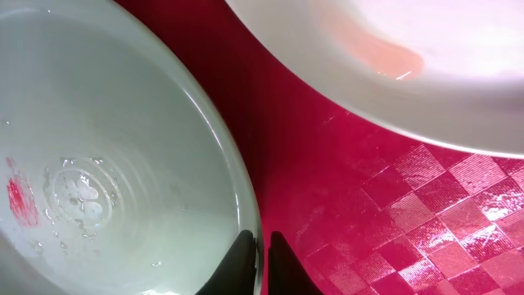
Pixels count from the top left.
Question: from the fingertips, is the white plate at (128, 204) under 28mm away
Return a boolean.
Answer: false

